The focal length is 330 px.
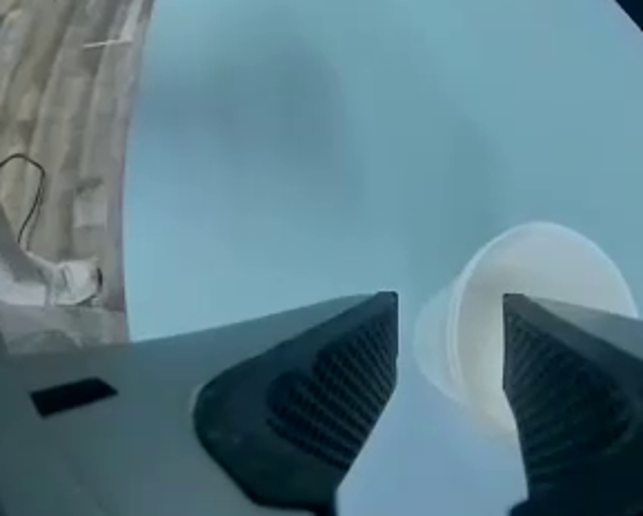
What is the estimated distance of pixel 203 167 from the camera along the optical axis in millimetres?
203

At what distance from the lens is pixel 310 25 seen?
227 mm

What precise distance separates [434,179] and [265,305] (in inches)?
4.90

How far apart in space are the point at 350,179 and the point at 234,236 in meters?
0.074

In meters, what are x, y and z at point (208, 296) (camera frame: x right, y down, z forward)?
(-0.059, 0.021, 0.191)

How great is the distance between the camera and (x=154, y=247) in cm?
19.5

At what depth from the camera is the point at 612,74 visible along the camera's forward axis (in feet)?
0.751

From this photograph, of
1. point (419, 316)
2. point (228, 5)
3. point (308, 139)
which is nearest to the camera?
point (419, 316)

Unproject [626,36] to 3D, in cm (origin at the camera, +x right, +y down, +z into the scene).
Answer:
(38.9, -26.9, 24.7)

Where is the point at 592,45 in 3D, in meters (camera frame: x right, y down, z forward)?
(0.298, -0.225, 0.238)

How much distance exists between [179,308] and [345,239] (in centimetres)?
9.5

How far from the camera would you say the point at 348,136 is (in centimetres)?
20.9

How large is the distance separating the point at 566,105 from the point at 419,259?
0.660 ft

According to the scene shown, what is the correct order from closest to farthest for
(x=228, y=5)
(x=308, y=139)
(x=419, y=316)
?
(x=419, y=316) → (x=308, y=139) → (x=228, y=5)

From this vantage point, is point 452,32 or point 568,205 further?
point 452,32

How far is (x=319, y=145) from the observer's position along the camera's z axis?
20.7 centimetres

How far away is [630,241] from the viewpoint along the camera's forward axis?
7.61 inches

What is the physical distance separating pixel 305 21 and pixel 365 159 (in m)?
0.131

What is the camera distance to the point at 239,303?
0.191m

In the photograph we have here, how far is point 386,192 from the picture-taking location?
202mm

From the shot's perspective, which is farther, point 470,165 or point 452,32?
point 452,32

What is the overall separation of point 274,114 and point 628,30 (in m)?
0.484
